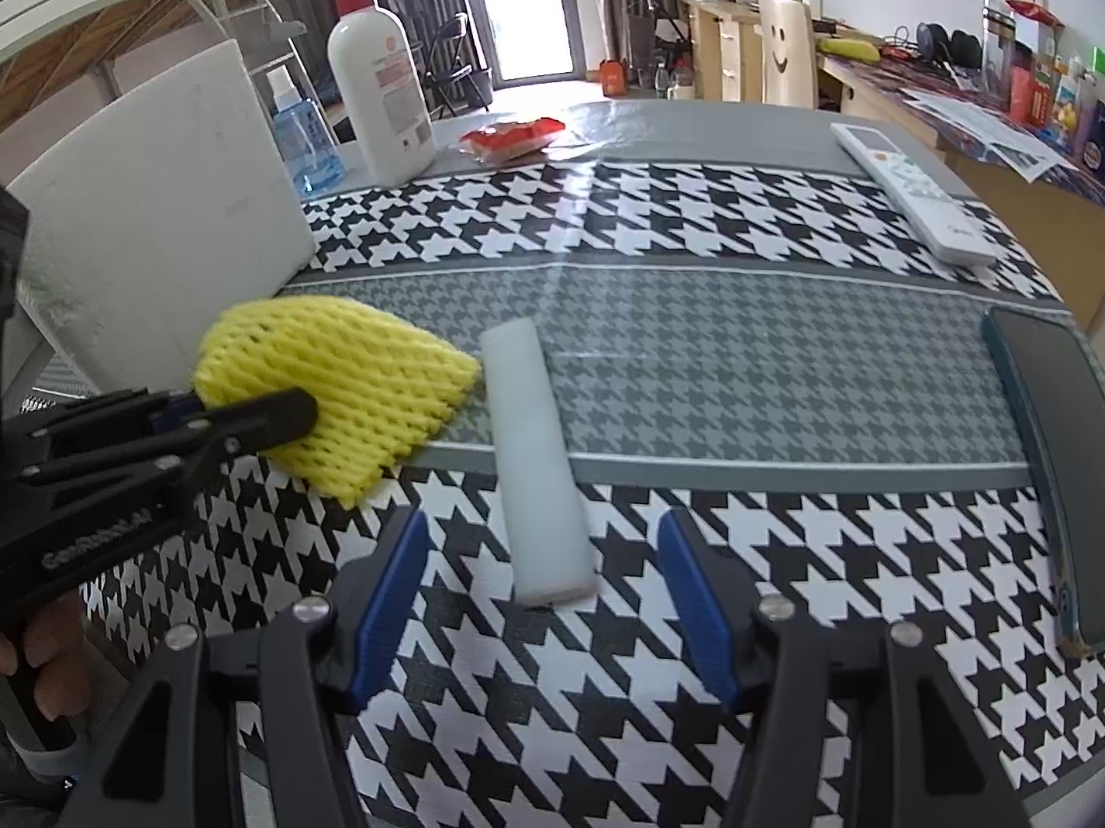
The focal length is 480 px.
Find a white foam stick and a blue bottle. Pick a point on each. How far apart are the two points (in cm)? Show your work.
White foam stick: pixel (543, 507), depth ≈ 13.8 cm
Blue bottle: pixel (302, 132), depth ≈ 33.9 cm
Difference across the image ≈ 34.2 cm
Depth difference = 33.9 - 13.8 = 20.1 cm
Distance = sqrt(difference across the image^2 + depth difference^2) = sqrt(34.2^2 + 20.1^2) = 39.7 cm
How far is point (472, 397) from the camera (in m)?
0.179
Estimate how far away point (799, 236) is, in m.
0.216
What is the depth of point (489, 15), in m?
2.880
